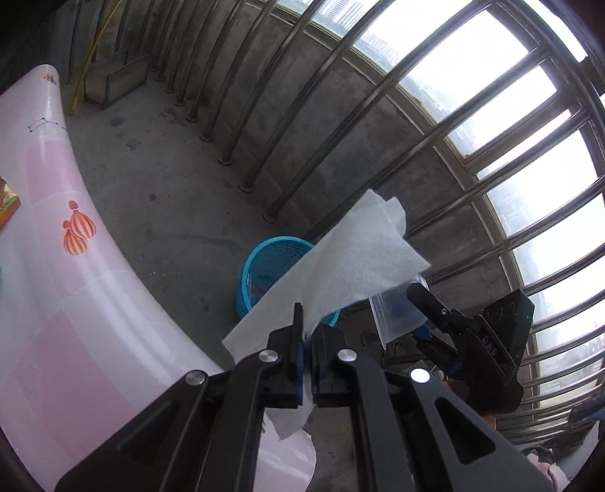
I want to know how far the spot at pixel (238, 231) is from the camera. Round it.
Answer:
Depth: 0.73 m.
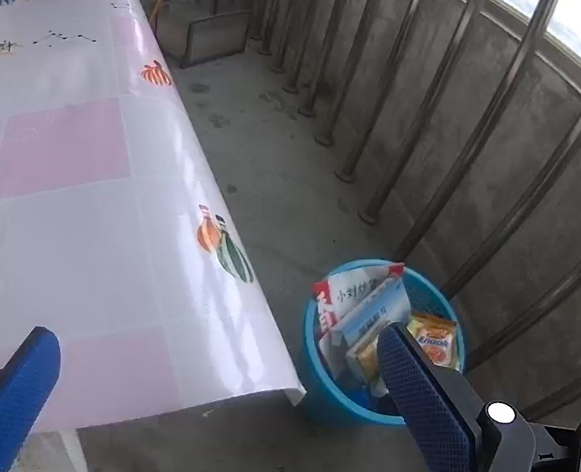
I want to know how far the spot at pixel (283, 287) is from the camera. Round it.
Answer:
Depth: 0.78 m.
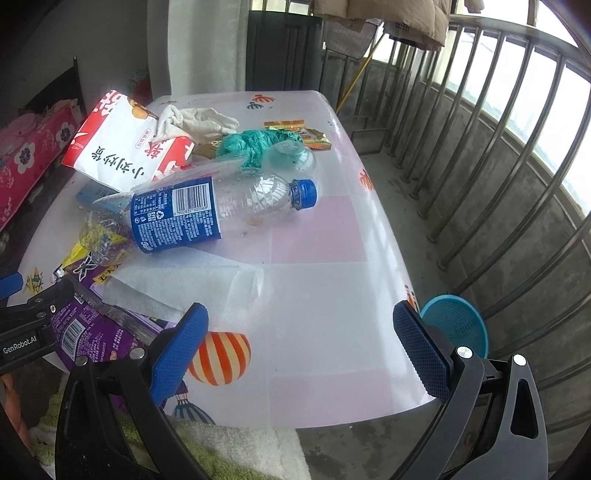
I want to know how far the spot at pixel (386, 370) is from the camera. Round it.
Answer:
Depth: 0.15 m.
